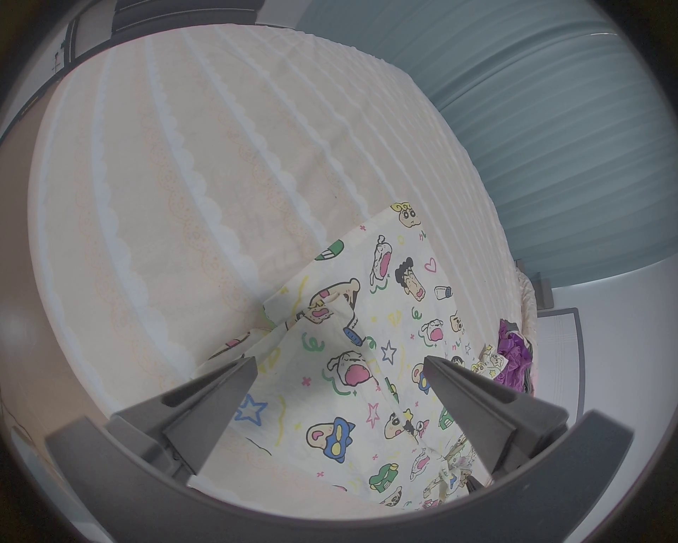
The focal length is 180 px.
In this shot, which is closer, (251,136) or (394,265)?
(251,136)

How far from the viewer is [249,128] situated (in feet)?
0.511

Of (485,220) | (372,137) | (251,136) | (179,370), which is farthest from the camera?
(485,220)

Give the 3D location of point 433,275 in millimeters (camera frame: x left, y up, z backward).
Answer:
(-151, -7, -272)

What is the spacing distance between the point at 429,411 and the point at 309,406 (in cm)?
21.0

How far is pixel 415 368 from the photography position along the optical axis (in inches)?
8.49

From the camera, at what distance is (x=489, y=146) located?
872 millimetres

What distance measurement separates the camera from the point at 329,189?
197 mm

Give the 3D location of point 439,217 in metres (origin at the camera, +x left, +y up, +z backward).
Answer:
(-0.208, 0.111, -0.340)

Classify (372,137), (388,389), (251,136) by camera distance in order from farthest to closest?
1. (372,137)
2. (388,389)
3. (251,136)

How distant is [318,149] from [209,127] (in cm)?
12.7

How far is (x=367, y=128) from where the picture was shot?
0.276m

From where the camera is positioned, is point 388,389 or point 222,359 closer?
point 222,359

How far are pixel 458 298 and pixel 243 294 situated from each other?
0.365 metres

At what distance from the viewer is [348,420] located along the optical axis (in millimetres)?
146

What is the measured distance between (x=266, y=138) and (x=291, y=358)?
21.8 centimetres

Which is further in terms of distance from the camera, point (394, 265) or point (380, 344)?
point (394, 265)

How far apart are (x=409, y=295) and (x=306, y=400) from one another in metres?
0.175

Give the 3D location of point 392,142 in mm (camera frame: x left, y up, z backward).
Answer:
(-108, 253, -310)

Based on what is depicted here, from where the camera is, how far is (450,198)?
15.98 inches

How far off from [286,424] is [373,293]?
149 millimetres

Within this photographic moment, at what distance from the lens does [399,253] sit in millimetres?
235

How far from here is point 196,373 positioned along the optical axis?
0.312ft
